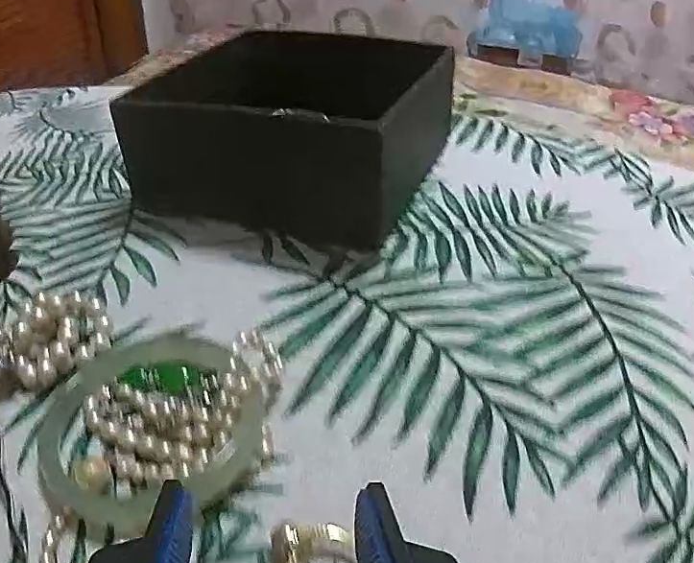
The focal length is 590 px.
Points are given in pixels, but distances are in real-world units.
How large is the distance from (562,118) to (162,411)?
1.17 m

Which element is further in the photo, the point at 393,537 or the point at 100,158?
the point at 100,158

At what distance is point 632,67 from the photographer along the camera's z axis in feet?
5.92

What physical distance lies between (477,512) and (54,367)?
146mm

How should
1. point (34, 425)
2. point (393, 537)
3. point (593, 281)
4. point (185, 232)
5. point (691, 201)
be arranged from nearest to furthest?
point (393, 537) → point (34, 425) → point (593, 281) → point (185, 232) → point (691, 201)

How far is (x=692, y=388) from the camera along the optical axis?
0.18 meters

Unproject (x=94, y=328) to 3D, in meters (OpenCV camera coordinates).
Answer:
(-0.090, 0.016, 0.199)

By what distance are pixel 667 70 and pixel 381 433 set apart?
209.2 cm

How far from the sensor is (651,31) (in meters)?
1.71

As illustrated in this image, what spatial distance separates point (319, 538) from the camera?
0.14 metres

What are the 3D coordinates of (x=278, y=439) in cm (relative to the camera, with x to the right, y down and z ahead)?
(-2.0, 4.7, 17.1)

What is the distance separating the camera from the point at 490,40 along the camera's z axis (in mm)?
1870

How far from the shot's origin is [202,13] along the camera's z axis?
220.7 cm

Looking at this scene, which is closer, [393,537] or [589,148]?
[393,537]

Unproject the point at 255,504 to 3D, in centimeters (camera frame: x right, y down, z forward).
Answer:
(-2.4, 6.1, 15.2)

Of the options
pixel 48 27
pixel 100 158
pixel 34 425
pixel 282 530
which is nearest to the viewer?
pixel 282 530

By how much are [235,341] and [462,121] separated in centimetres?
22.6

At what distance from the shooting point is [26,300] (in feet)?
0.74

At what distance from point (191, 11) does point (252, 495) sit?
244.4cm

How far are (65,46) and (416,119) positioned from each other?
1285mm

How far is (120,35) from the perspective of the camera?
1.44m

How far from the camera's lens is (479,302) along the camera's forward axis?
220mm

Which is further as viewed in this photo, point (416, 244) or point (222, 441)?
point (416, 244)
